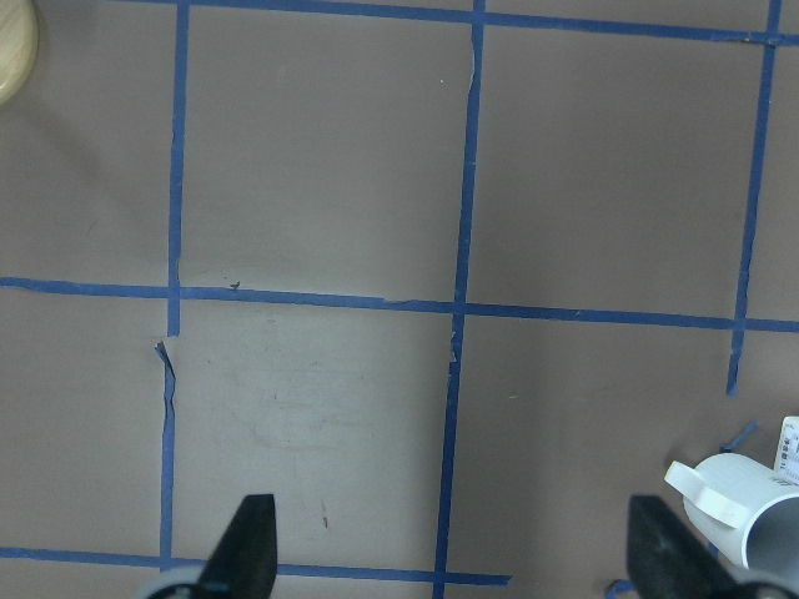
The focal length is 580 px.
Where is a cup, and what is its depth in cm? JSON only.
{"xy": [739, 504], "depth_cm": 42.3}
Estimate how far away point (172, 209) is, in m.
0.48
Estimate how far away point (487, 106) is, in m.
0.48
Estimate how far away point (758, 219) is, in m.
0.49
